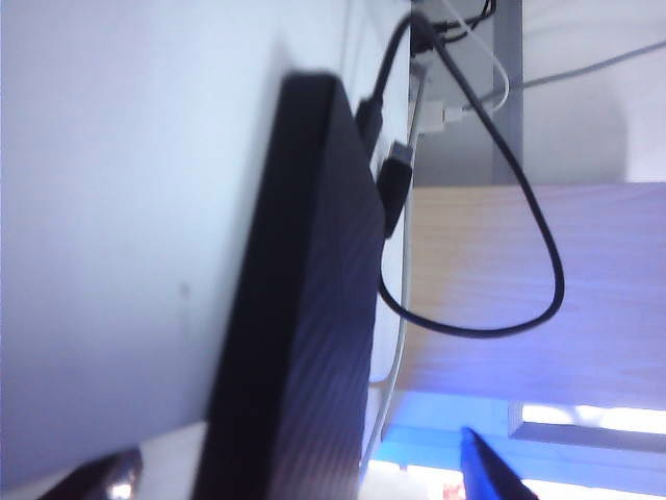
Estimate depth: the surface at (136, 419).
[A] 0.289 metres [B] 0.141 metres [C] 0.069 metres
[C] 0.069 metres
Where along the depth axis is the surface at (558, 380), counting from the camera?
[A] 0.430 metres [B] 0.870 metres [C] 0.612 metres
[A] 0.430 metres
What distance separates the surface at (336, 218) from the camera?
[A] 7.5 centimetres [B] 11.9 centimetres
[B] 11.9 centimetres
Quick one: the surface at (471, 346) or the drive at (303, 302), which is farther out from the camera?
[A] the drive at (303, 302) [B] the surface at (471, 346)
[B] the surface at (471, 346)
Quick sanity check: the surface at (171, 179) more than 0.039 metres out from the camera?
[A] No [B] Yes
[B] Yes
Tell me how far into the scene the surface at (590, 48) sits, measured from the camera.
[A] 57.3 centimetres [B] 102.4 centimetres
[A] 57.3 centimetres
